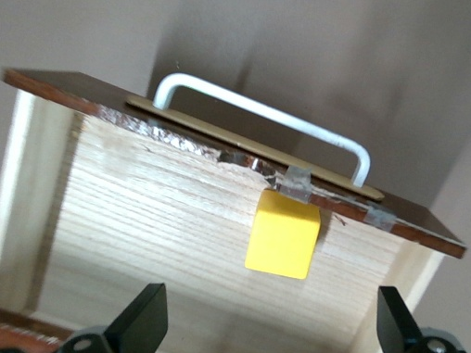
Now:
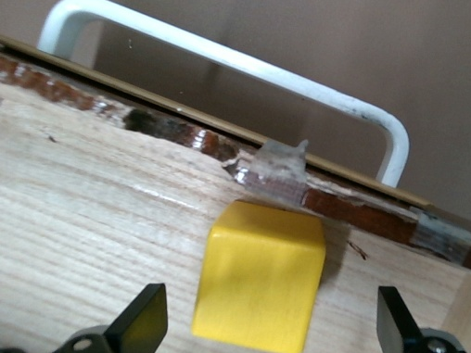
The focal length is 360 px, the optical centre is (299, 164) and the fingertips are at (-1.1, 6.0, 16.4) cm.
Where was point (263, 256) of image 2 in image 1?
[286, 226]
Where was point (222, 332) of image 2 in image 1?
[262, 266]
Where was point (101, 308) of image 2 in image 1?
[180, 253]
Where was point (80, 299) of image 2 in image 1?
[167, 248]
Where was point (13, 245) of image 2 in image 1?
[125, 215]
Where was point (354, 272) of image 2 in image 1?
[338, 233]
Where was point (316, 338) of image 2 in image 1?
[313, 272]
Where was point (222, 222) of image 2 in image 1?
[261, 206]
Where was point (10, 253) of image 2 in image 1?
[123, 219]
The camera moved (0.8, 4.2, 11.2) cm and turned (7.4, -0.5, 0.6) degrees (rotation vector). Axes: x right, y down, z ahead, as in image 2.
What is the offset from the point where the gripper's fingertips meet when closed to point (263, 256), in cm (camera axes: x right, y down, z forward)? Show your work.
Match in image 1: (286, 226)
Lens distortion: small
Corrected for the turn = (286, 226) rotated by (-7.4, 0.5, -0.6) degrees = (290, 275)
Parallax in x = 290 − 263 = 27 px
Pixels from centre = 290 − 299 = -9 px
Depth = (focal length × move right − pixels from centre × move ahead) ÷ parallax = (360 × 0.8 − (-9) × 11.2) ÷ 27 = (288 − (-100.8)) ÷ 27 = 388.8 ÷ 27 = 14.4 cm
Right of the camera = (x − centre x) × depth ÷ focal length = (263 − 299) × 14.4 ÷ 360 = -1.4 cm
Down from the camera = (y − centre y) × depth ÷ focal length = (256 − 164) × 14.4 ÷ 360 = 3.7 cm
Offset = (right, down, depth) − fingertips = (-1.4, 3.7, 14.4) − (-1.1, 6.0, 16.4) = (-0.3, -2.3, -2.0) cm
Between the fingers? no
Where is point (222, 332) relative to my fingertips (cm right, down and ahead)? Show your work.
Match in image 1: (262, 266)
Lens distortion: small
Corrected for the turn = (262, 266) rotated by (-7.4, 0.5, -0.6) degrees = (265, 319)
Parallax in x = 265 − 222 = 43 px
Pixels from centre = 265 − 299 = -34 px
Depth = (focal length × move right − pixels from centre × move ahead) ÷ parallax = (360 × 0.8 − (-34) × 11.2) ÷ 43 = (288 − (-380.8)) ÷ 43 = 668.8 ÷ 43 = 15.6 cm
Right of the camera = (x − centre x) × depth ÷ focal length = (222 − 299) × 15.6 ÷ 360 = -3.3 cm
Down from the camera = (y − centre y) × depth ÷ focal length = (332 − 164) × 15.6 ÷ 360 = 7.3 cm
Offset = (right, down, depth) − fingertips = (-3.3, 7.3, 15.6) − (-1.1, 6.0, 16.4) = (-2.2, 1.3, -0.8) cm
Between the fingers? maybe
